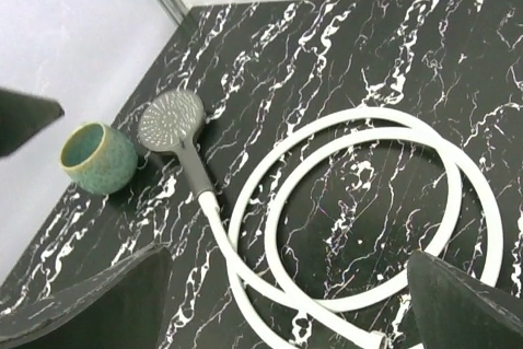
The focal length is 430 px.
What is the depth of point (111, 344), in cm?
10.6
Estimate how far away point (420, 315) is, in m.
0.133
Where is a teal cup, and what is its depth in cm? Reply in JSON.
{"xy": [99, 155], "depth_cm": 63.6}
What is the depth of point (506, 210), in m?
0.436
